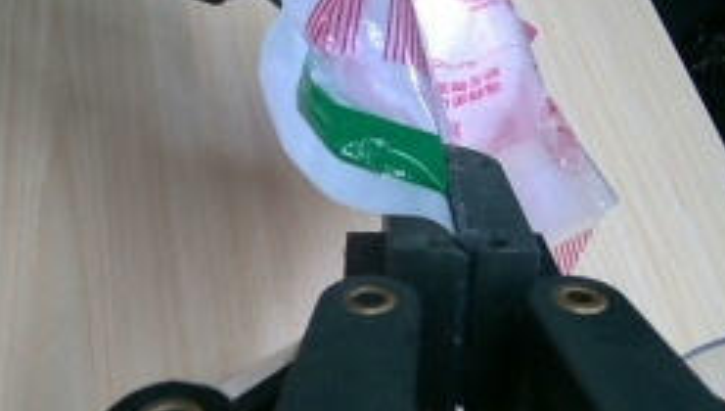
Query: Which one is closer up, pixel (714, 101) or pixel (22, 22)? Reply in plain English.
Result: That's pixel (22, 22).
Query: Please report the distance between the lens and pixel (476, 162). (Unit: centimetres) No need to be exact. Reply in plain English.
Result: 12 centimeters or so.
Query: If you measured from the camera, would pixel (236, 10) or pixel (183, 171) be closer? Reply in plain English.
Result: The closer one is pixel (183, 171).
